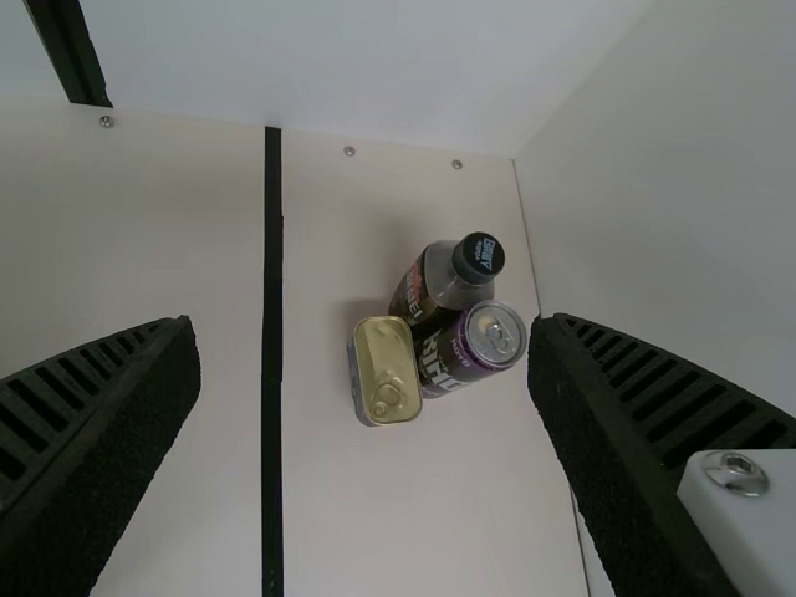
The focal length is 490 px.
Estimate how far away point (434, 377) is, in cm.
43.8
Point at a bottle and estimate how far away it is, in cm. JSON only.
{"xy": [452, 276], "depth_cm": 40.4}
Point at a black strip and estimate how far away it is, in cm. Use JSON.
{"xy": [59, 21], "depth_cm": 41.2}
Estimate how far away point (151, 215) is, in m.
0.482
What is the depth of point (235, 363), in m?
0.459
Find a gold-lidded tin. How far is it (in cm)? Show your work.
Location: (386, 382)
Endpoints: (375, 318), (390, 424)
Size in the image = √((390 - 375)² + (424 - 318)²) = 107 px
Physical size ≈ 9.8 cm
Distance from the camera = focal length · physical size / size in the image = 490 · 9.8 / 107 = 44.9 cm
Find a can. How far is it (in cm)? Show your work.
Location: (485, 342)
Endpoints: (456, 320), (481, 378)
Size in the image = √((481 - 456)² + (378 - 320)²) = 63 px
Physical size ≈ 5.1 cm
Distance from the camera = focal length · physical size / size in the image = 490 · 5.1 / 63 = 39.7 cm
